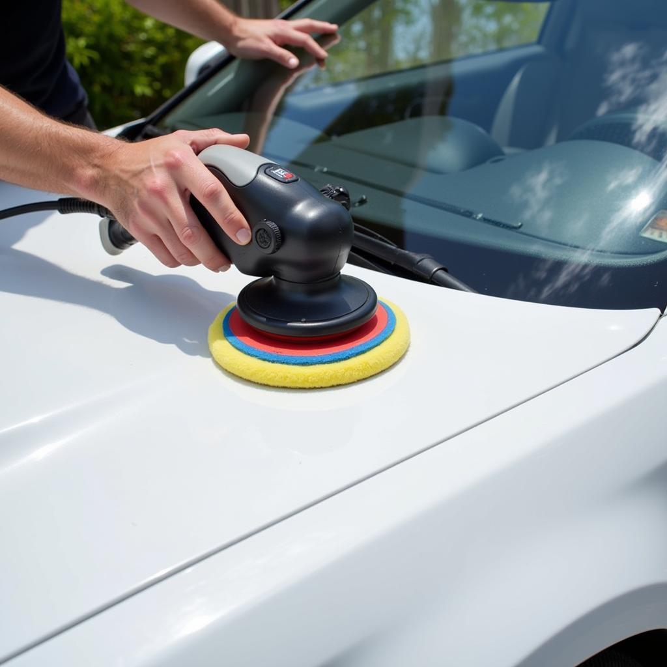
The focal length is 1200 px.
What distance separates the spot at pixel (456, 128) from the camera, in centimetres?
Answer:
153.4 cm
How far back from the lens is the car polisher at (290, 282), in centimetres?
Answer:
109.5 cm
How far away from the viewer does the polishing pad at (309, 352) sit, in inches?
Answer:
42.0 in
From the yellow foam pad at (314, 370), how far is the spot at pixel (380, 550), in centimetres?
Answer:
19.8 cm
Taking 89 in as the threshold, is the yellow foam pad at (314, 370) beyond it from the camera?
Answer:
No
